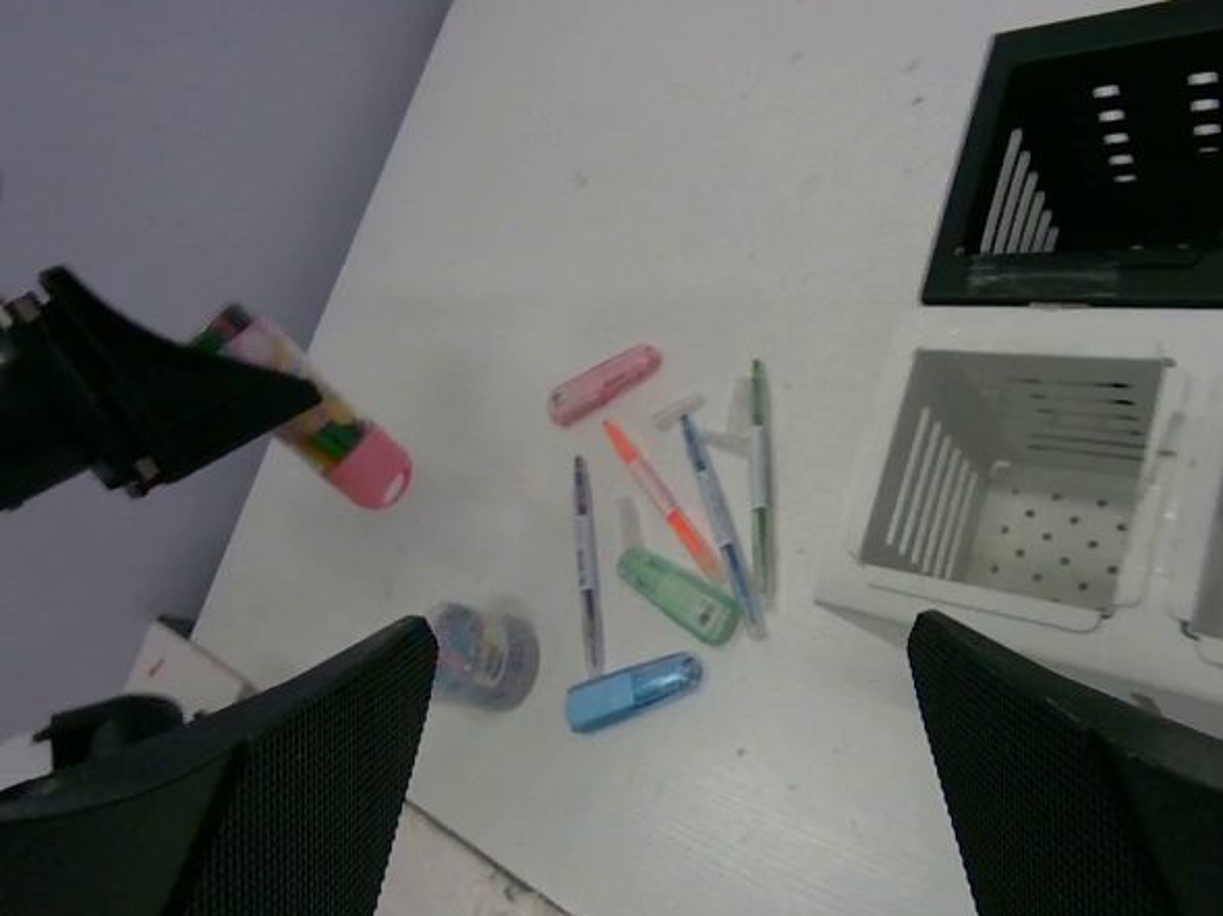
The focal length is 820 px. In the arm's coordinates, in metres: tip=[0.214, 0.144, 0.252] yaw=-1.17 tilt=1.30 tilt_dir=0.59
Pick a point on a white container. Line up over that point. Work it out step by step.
White container: pixel (1037, 485)
Going straight down, the gripper lands at: (1014, 725)
Error right in the picture: about 0.028 m
Error up in the picture: about 0.092 m
Picture right, in the arm's axes = (cos(yaw), sin(yaw)) = (cos(-1.17), sin(-1.17)) = (0.390, -0.921)
Picture up, in the arm's axes = (-sin(yaw), cos(yaw)) = (0.921, 0.390)
Move = error right * picture right + error up * picture up = 0.028 * (0.390, -0.921) + 0.092 * (0.921, 0.390) = (0.096, 0.010) m
Target = tip + move = (0.214, 0.144) + (0.096, 0.010) = (0.310, 0.154) m
Distance to move = sqrt(0.096^2 + 0.010^2) = 0.097 m
Lined up already (within 0.02 m)? 0.097 >= 0.02, so no
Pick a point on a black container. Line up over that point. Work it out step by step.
Black container: pixel (1099, 168)
Going straight down, the gripper lands at: (1014, 725)
Error right in the picture: about 0.078 m
Error up in the picture: about 0.203 m
Picture right, in the arm's axes = (cos(yaw), sin(yaw)) = (cos(-1.17), sin(-1.17)) = (0.390, -0.921)
Picture up, in the arm's axes = (-sin(yaw), cos(yaw)) = (0.921, 0.390)
Move = error right * picture right + error up * picture up = 0.078 * (0.390, -0.921) + 0.203 * (0.921, 0.390) = (0.217, 0.007) m
Target = tip + move = (0.214, 0.144) + (0.217, 0.007) = (0.431, 0.151) m
Distance to move = sqrt(0.217^2 + 0.007^2) = 0.217 m
Lined up already (within 0.02 m)? 0.217 >= 0.02, so no
